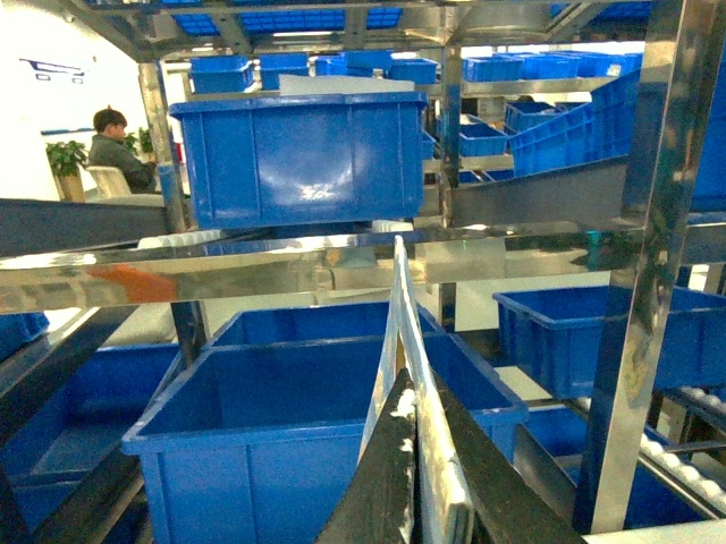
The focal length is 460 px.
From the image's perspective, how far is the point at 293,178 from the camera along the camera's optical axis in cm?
63.7

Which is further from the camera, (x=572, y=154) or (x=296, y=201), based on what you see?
(x=572, y=154)

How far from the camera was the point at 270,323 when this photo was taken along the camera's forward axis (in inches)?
46.33

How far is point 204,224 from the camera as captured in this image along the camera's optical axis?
64.0 cm

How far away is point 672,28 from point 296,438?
0.499 metres

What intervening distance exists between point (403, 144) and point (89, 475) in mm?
662

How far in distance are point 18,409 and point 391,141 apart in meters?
0.592

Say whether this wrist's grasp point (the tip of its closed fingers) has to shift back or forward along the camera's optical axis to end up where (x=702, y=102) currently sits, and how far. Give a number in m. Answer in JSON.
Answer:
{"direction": "forward", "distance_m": 0.239}

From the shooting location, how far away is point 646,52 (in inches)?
14.62

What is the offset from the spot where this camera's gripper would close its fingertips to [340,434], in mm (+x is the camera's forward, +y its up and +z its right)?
(407, -147, -46)

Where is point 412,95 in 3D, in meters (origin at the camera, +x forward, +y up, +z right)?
(0.621, 0.256, 0.052)

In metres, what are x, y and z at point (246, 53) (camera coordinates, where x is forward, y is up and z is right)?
(0.936, 0.473, -0.263)

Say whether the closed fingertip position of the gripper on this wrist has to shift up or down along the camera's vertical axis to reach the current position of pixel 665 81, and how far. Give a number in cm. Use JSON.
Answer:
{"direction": "up", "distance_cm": 17.4}

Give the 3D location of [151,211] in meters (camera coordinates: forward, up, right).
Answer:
(0.948, 0.149, -0.464)

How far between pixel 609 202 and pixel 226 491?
1.709ft

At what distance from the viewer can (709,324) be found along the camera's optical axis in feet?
3.048

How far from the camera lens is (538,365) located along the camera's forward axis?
1.003 m

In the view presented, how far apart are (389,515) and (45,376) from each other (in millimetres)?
719

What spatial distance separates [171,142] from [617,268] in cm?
89.3

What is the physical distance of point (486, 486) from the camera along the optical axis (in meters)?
0.067

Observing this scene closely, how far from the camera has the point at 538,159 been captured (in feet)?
3.042

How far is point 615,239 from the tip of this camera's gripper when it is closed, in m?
0.339

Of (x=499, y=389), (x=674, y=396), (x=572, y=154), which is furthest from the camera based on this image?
(x=674, y=396)

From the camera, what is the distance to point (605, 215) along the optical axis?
0.473 metres

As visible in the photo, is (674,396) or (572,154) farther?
(674,396)

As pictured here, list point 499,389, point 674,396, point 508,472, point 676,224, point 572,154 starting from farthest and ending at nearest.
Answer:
point 674,396 > point 572,154 > point 499,389 > point 676,224 > point 508,472

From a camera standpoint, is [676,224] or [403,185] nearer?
[676,224]
